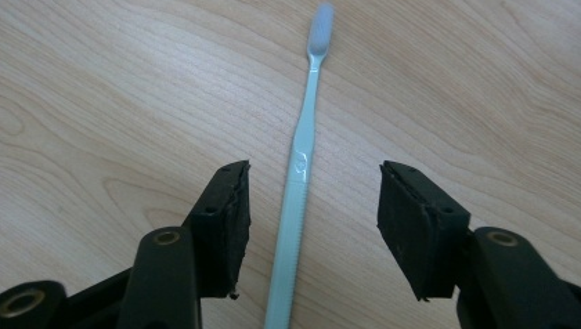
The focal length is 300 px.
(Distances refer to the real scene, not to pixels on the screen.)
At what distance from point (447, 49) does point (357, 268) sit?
0.145 metres

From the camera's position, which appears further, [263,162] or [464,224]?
[263,162]

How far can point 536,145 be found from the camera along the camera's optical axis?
0.597ft

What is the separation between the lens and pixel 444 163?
177 mm

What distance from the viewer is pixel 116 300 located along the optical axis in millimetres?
63

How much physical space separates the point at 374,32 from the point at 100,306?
0.189 meters

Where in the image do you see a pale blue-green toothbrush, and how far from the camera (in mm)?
(306,137), 171 mm

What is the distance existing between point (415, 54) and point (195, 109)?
13.7 centimetres

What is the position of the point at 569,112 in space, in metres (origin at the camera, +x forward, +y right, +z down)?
(0.186, 0.173, -0.032)

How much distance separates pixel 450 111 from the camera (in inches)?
7.14

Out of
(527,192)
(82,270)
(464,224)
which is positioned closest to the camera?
(464,224)

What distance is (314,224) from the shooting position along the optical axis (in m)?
0.168

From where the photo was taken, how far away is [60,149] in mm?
165

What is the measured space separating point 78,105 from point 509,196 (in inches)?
10.06

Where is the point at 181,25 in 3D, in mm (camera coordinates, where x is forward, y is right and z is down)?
(178, -65, -83)

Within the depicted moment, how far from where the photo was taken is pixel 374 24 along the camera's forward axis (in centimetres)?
18.5

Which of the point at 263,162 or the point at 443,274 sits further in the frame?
the point at 263,162

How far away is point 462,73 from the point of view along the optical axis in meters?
0.185
